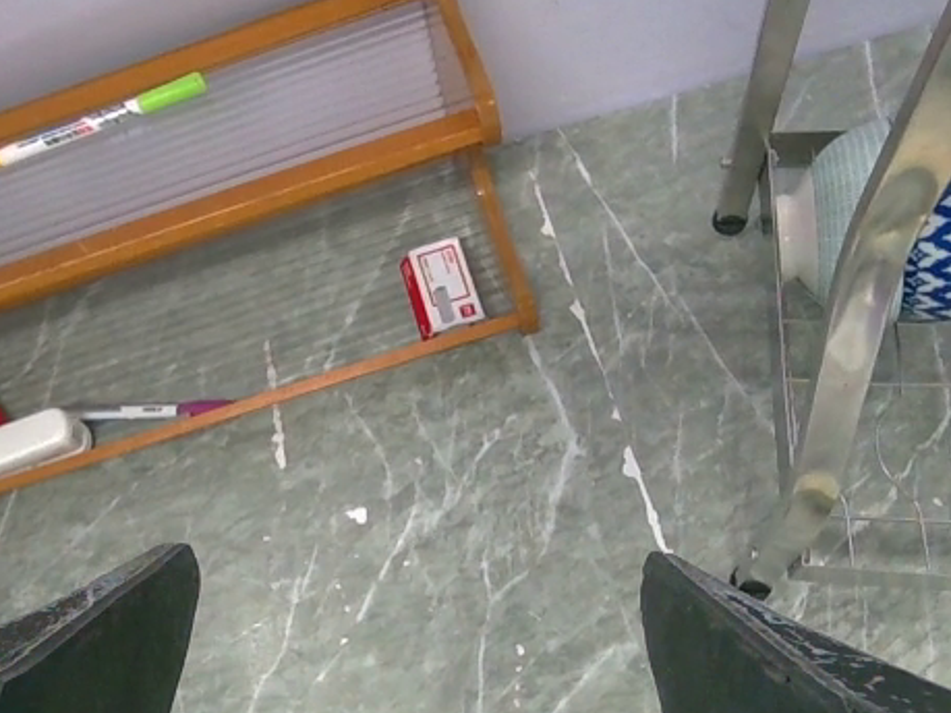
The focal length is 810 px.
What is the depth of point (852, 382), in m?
0.31
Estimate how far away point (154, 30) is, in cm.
49.1
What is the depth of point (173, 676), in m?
0.14
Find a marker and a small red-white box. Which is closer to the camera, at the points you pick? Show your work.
Marker: at (187, 86), depth ≈ 48.8 cm
Small red-white box: at (440, 287), depth ≈ 56.0 cm
Comparison: 48.8 < 56.0
Closer: marker
